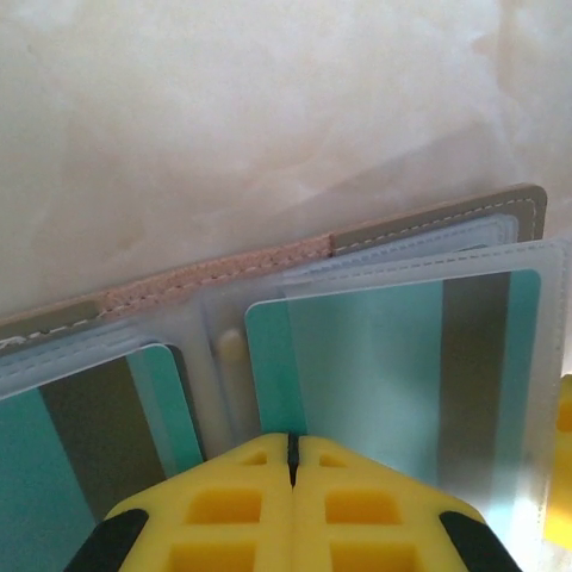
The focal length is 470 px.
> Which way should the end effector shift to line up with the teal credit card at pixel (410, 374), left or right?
The answer is right.
